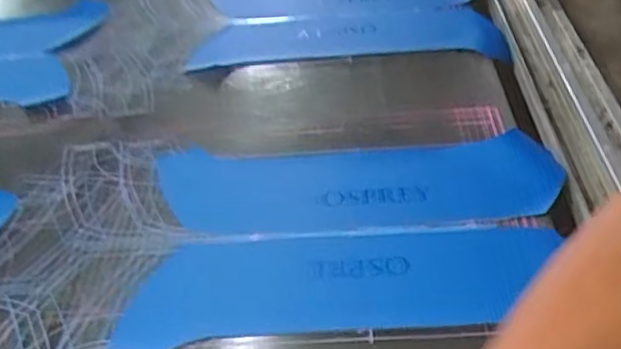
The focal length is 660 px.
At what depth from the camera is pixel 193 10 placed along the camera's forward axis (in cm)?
103.0

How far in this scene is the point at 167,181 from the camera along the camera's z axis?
0.774 meters

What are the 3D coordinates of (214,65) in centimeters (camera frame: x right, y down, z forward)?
(-13.4, -15.2, 91.6)

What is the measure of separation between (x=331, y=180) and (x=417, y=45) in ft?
0.985

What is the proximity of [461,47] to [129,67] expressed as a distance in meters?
0.479

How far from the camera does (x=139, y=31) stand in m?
0.998

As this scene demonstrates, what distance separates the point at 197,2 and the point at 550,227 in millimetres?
647

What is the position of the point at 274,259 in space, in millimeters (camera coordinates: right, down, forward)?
(-37, 89, 689)

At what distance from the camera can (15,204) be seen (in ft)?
2.470

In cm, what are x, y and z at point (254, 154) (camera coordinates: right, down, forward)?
(-6.8, -2.4, 79.9)

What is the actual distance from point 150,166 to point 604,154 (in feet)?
1.760

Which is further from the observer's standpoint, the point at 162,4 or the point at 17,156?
the point at 162,4

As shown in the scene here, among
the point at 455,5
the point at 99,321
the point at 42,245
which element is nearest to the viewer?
the point at 99,321

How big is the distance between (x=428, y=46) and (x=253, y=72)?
256 mm

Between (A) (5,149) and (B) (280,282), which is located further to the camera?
(A) (5,149)

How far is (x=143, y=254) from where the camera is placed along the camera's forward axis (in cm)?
70.2

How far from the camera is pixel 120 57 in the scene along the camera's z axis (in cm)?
95.2

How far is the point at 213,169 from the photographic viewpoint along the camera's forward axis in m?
0.782

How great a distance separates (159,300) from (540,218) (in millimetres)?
410

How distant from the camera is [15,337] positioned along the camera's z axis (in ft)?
2.083

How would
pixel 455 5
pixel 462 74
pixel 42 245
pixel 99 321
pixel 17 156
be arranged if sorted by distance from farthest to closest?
pixel 455 5 > pixel 462 74 > pixel 17 156 > pixel 42 245 > pixel 99 321

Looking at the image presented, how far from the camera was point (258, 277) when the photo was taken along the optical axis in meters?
0.678
